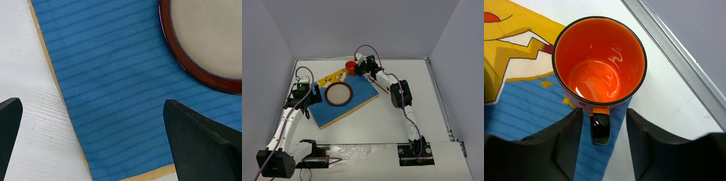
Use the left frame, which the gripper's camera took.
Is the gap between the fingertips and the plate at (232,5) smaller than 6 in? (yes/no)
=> no
